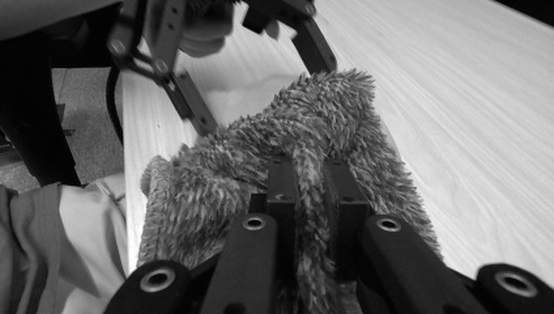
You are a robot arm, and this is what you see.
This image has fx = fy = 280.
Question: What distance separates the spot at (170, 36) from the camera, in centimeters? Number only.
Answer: 15.9

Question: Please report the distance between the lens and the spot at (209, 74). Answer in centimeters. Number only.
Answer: 32.6

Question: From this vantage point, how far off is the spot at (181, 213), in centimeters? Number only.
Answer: 8.6

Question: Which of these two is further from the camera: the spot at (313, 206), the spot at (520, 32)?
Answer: spot at (520, 32)

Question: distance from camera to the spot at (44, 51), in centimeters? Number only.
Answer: 32.6

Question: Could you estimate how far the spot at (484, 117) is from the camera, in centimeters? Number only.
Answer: 28.4

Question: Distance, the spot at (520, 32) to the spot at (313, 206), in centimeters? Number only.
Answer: 51.1

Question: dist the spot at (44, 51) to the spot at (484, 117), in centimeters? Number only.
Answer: 48.7

